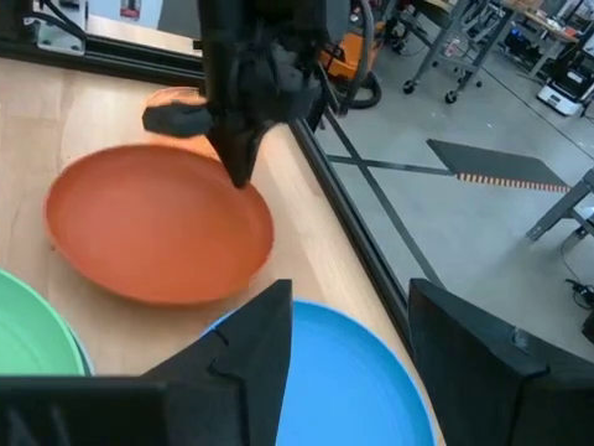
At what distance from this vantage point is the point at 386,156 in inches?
94.05

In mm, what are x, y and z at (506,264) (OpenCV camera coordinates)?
(1085, 215, 2030)

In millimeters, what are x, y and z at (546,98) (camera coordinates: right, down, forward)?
(2990, -1491, 4682)

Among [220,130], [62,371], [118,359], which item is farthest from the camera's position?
[220,130]

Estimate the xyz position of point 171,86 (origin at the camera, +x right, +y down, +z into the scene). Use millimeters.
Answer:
(-176, -192, 569)

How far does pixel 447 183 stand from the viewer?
2416 millimetres

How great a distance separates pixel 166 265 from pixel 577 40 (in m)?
5.658

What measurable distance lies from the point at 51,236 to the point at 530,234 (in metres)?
2.560

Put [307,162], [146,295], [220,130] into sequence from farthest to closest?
[307,162]
[220,130]
[146,295]

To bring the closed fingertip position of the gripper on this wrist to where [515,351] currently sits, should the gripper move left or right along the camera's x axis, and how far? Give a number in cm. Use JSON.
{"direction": "right", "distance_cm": 2.2}

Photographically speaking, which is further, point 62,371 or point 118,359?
point 118,359

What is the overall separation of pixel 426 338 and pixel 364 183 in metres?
2.040

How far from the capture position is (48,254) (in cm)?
32.3

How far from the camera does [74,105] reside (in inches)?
18.23

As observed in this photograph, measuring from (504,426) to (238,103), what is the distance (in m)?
0.351

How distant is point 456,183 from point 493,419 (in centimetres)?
258.9

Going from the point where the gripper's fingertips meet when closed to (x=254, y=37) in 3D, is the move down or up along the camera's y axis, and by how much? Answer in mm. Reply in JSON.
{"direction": "up", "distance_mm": 181}

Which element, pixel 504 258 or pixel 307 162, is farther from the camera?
pixel 504 258

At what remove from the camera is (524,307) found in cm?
181.9

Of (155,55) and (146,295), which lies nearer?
(146,295)

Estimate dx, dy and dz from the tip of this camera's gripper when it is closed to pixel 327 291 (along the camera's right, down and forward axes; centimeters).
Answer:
(1.6, 4.9, 28.9)

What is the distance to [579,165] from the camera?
139.99 inches

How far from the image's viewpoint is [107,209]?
365 mm

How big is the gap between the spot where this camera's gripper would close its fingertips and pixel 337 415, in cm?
23.7

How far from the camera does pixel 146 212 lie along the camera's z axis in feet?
1.259

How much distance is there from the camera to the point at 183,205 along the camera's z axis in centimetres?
40.6

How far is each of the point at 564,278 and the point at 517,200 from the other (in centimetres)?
66.5
